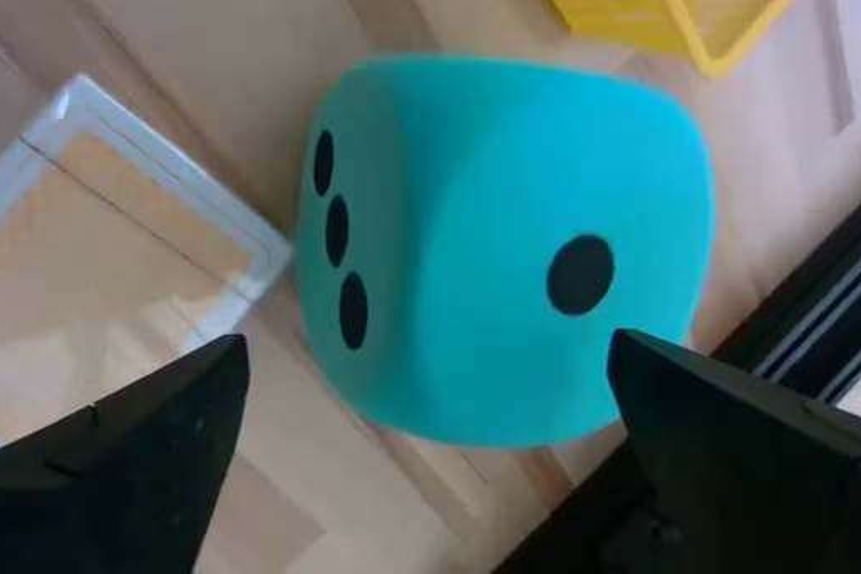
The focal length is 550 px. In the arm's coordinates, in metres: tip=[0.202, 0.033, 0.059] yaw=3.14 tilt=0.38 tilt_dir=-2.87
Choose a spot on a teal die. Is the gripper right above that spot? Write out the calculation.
Teal die: pixel (503, 246)
Going straight down, the gripper lands at: (444, 361)
Gap right in the picture ≈ 0.010 m
Gap up in the picture ≈ 0.024 m
Picture right, in the arm's axes = (cos(yaw), sin(yaw)) = (cos(3.14), sin(3.14)) = (-1.000, 0.002)
Picture up, in the arm's axes = (-sin(yaw), cos(yaw)) = (-0.002, -1.000)
Move = gap right × picture right + gap up × picture up = 0.010 × (-1.000, 0.002) + 0.024 × (-0.002, -1.000) = (-0.010, -0.024) m
Goal = tip + move = (0.202, 0.033) + (-0.010, -0.024) = (0.192, 0.009) m
Distance to move = √((-0.010)² + (-0.024)²) = 0.026 m
Lined up (within 0.02 m)? 0.026 ≥ 0.02, so no
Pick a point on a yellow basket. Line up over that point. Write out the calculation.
Yellow basket: pixel (680, 5)
Going straight down, the gripper lands at: (444, 361)
Gap right in the picture ≈ 0.071 m
Gap up in the picture ≈ 0.074 m
Picture right, in the arm's axes = (cos(yaw), sin(yaw)) = (cos(3.14), sin(3.14)) = (-1.000, 0.002)
Picture up, in the arm's axes = (-sin(yaw), cos(yaw)) = (-0.002, -1.000)
Move = gap right × picture right + gap up × picture up = 0.071 × (-1.000, 0.002) + 0.074 × (-0.002, -1.000) = (-0.071, -0.074) m
Goal = tip + move = (0.202, 0.033) + (-0.071, -0.074) = (0.131, -0.041) m
Distance to move = √((-0.071)² + (-0.074)²) = 0.103 m
Already lined up (within 0.02 m)? 0.103 ≥ 0.02, so no
